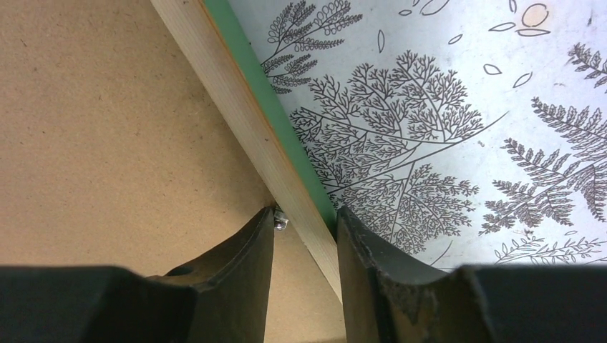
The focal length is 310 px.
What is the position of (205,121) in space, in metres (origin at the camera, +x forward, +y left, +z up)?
(0.132, 0.043, 0.023)

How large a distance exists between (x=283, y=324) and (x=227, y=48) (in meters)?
0.176

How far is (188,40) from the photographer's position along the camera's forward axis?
0.109 metres

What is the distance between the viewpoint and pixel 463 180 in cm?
14.0

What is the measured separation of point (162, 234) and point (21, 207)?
0.080m

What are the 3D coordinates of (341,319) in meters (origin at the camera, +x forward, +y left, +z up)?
(0.202, -0.023, -0.095)

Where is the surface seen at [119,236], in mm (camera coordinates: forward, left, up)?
(177, 108, -35)

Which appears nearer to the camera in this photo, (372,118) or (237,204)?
(372,118)

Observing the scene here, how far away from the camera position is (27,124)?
0.140 metres

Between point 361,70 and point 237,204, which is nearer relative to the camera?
point 361,70

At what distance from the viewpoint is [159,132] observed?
13.7 cm

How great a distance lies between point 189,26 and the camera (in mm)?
106

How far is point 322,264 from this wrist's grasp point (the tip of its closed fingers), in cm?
3.2

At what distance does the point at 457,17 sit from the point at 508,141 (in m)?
0.056

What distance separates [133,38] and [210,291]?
10.7cm

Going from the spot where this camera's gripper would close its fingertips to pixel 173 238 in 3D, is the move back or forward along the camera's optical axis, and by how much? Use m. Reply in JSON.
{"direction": "forward", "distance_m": 0.024}

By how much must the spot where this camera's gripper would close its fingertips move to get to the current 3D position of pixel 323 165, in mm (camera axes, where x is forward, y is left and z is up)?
(-6, -9, 23)

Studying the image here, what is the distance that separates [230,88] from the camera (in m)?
0.116

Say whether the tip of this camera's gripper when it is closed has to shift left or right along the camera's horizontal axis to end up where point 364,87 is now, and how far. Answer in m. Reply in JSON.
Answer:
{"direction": "right", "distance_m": 0.024}

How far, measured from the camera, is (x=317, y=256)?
6.21 inches

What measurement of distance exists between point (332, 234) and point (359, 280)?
0.068 meters

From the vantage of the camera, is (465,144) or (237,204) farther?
(237,204)

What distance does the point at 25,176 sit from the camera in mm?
158

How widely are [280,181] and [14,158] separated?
0.442 feet

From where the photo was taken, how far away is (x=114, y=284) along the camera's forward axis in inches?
1.31
